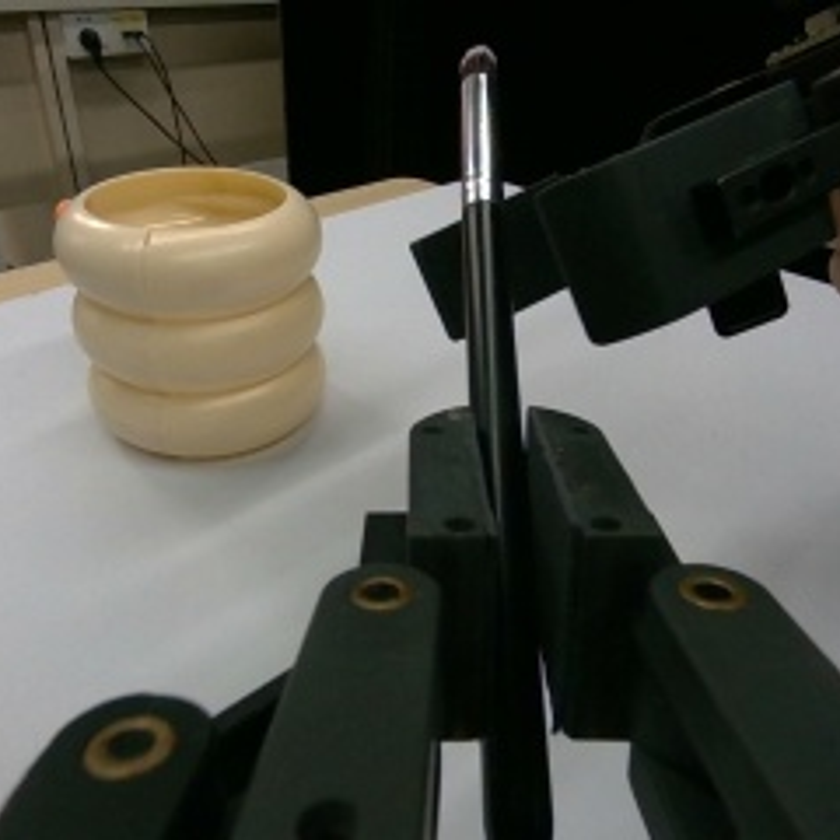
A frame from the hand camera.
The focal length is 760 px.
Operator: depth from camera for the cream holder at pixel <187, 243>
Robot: The camera is 263 millimetres from the cream holder at pixel <187, 243>.
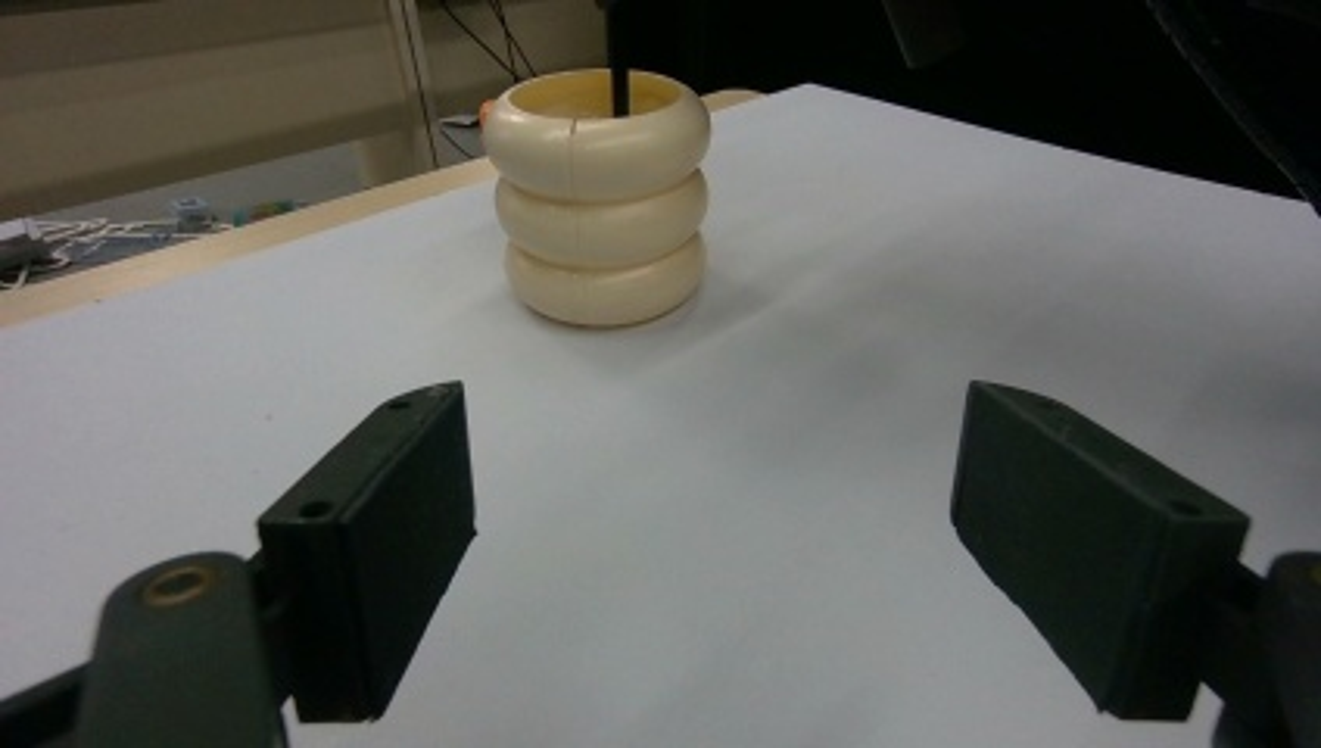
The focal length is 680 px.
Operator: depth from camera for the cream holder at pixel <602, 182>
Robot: The camera is 274 millimetres from the cream holder at pixel <602, 182>.
